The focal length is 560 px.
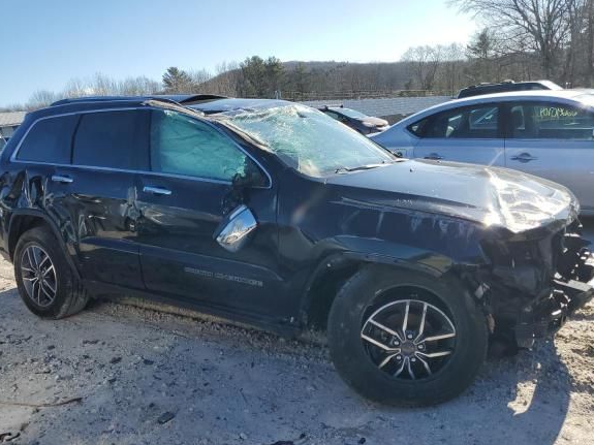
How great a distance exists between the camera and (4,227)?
4886 millimetres

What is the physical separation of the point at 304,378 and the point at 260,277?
0.72 m

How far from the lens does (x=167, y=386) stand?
351 cm

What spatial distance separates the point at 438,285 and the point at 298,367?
1.23 m

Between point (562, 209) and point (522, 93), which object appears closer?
point (562, 209)

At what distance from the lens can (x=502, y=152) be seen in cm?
628

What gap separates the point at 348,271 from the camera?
326cm

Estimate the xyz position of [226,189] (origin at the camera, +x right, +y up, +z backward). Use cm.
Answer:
(-44, 21, -354)

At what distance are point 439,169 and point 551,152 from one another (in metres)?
2.83

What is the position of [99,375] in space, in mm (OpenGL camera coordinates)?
(-1316, -1020, -3730)

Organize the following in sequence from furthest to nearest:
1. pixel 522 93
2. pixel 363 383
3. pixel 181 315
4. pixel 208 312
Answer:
pixel 522 93 > pixel 181 315 > pixel 208 312 > pixel 363 383

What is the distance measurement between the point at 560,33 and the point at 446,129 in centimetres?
3436

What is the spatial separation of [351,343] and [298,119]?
1863 mm

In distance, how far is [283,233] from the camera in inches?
131

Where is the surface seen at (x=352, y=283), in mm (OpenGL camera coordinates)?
(309, -338, -3114)

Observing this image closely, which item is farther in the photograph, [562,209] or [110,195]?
[110,195]

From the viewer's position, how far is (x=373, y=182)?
3.35 m

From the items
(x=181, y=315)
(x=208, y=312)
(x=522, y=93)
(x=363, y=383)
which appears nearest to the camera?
(x=363, y=383)

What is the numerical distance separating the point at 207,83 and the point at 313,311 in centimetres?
3997

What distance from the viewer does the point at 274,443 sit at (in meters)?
2.90

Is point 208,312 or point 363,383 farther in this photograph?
point 208,312

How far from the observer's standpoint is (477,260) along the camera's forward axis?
282 centimetres

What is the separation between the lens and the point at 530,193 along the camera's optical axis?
138 inches
